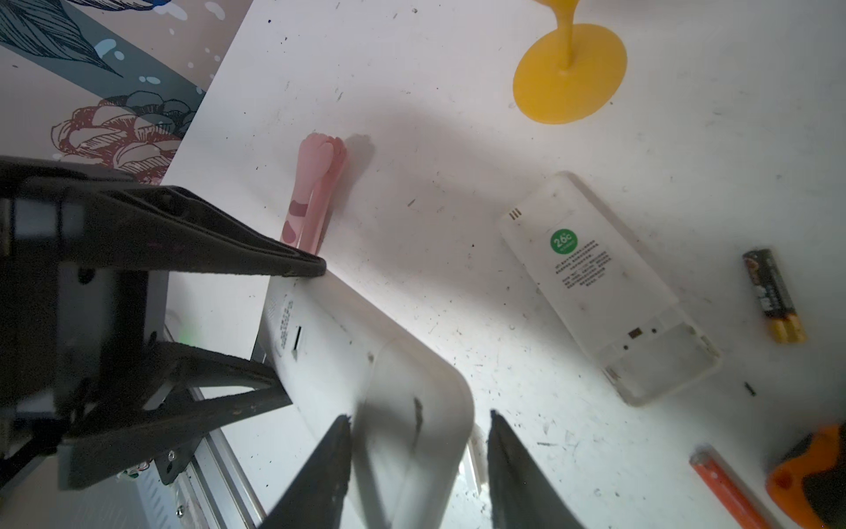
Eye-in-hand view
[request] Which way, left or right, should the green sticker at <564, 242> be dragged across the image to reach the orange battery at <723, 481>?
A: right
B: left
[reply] A
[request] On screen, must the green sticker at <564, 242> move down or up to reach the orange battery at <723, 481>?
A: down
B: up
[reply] A
